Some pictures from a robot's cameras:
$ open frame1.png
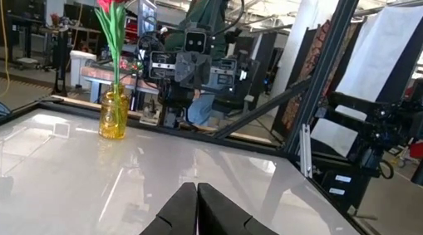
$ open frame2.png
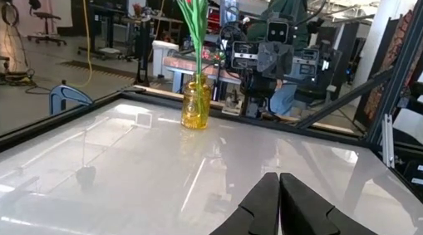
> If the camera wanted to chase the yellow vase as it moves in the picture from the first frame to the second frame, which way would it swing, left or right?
Right.
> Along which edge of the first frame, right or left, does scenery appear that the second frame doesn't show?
Right.
